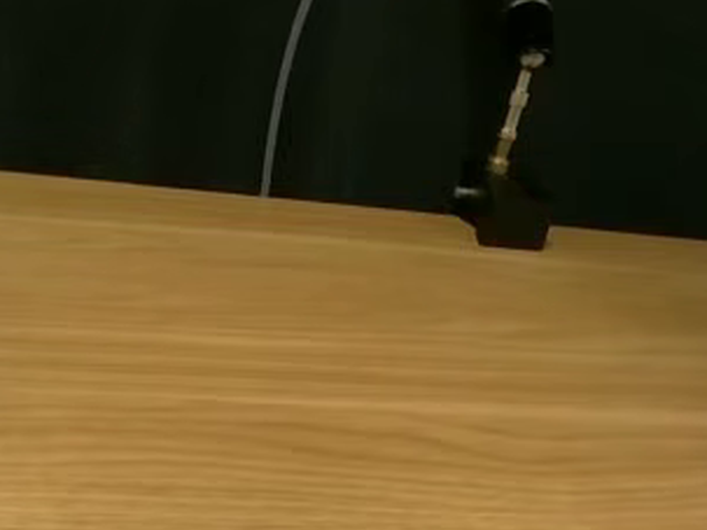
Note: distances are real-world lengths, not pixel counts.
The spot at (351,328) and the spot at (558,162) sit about 0.320 m from each other.
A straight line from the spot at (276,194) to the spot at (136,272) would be 0.218 m long.
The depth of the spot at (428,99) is 0.687 m.
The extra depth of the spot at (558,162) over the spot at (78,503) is 0.421 m.
